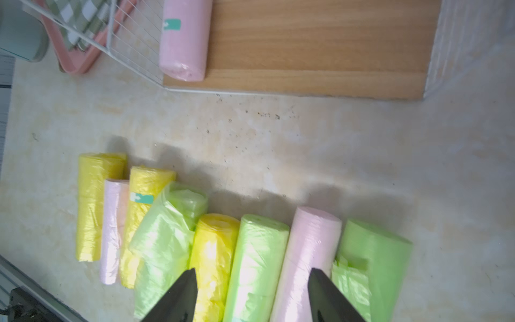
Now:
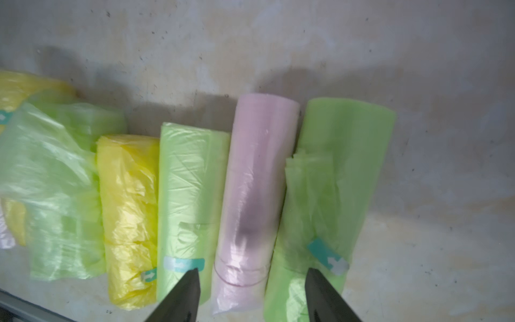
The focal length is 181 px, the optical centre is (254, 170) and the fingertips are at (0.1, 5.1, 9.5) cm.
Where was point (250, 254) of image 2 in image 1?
out of view
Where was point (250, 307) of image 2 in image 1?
out of view
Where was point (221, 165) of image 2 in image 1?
[281, 253]
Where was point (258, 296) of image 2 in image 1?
out of view
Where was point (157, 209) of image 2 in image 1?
[229, 277]
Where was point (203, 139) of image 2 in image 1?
[272, 236]
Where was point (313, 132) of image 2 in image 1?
[352, 246]
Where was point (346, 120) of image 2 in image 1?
[377, 246]
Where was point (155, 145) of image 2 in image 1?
[235, 232]
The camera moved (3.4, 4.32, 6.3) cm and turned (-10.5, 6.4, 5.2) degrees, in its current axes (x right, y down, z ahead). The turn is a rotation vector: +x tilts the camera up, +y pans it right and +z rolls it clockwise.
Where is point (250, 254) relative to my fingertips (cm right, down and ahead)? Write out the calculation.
Match in image 1: out of view, so can't triangulate
Estimated depth ≈ 12.0 cm
Right of the camera ≈ -0.2 cm
Down from the camera ≈ 5.2 cm
Offset = (right, down, depth) - fingertips = (-0.2, 5.2, 12.0) - (0.1, 5.1, 9.5) = (-0.3, 0.1, 2.5) cm
If I closed now, would that point be between the fingertips? no
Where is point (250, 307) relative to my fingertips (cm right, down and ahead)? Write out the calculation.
Match in image 1: out of view, so can't triangulate
Estimated depth ≈ 12.8 cm
Right of the camera ≈ -0.2 cm
Down from the camera ≈ 9.0 cm
Offset = (right, down, depth) - fingertips = (-0.2, 9.0, 12.8) - (0.1, 5.1, 9.5) = (-0.3, 3.9, 3.3) cm
If I closed now, would that point be between the fingertips? no
